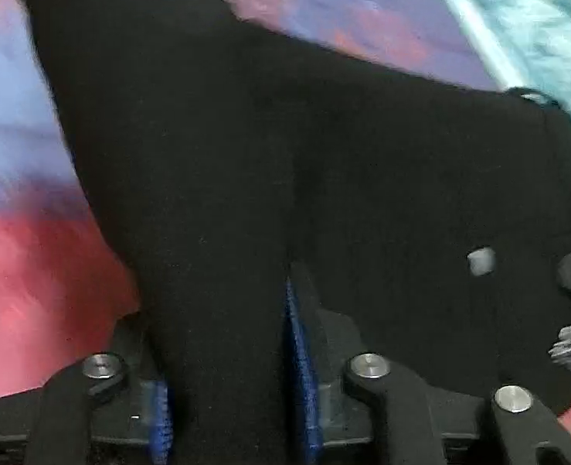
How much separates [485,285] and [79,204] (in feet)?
0.712

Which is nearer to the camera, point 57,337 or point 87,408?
point 87,408

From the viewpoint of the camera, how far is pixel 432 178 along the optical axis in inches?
7.42

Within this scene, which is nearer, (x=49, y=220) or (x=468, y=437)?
(x=468, y=437)

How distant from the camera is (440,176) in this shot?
7.50 inches

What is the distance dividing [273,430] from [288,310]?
0.025 meters

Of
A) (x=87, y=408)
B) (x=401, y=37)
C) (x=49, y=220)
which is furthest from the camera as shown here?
(x=401, y=37)

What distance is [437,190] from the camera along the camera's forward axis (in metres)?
0.189

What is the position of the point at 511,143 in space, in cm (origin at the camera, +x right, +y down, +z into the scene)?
(11.1, -3.8, 20.9)

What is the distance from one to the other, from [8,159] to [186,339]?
0.222 metres

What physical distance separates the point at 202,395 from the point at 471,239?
0.482ft

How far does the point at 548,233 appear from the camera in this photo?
0.206 meters

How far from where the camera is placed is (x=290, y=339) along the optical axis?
0.092 m

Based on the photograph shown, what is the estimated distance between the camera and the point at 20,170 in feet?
0.799

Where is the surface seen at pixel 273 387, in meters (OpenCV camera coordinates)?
(-0.002, 0.030, 0.089)

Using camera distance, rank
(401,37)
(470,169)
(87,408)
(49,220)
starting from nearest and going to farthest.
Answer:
(87,408), (470,169), (49,220), (401,37)

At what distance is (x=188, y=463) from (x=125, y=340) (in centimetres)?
2.7

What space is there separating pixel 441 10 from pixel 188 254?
0.817 meters

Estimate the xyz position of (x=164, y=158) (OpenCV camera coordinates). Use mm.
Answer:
(-25, -15, 94)

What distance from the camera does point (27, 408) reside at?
0.068 m

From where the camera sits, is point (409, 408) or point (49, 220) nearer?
point (409, 408)

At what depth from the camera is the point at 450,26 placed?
722 millimetres

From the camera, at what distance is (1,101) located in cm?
25.4
